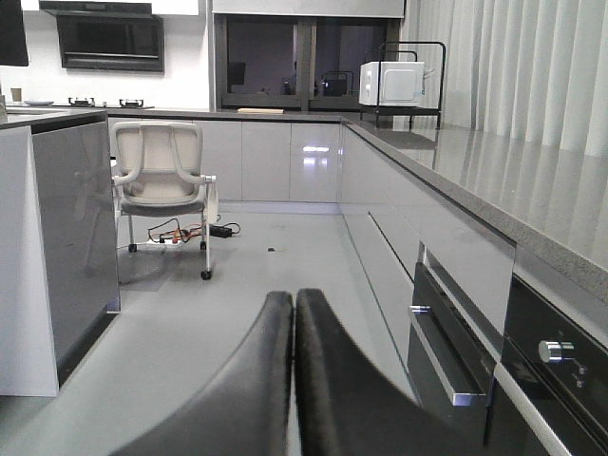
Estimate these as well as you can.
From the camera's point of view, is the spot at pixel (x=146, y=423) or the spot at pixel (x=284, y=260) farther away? spot at pixel (x=284, y=260)
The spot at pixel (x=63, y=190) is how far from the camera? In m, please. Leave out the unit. 1.65
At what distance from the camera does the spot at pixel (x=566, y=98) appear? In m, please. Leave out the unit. 1.79
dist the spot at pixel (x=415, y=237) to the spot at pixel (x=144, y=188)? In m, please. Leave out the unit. 1.60
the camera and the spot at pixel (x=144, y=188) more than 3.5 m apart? No.
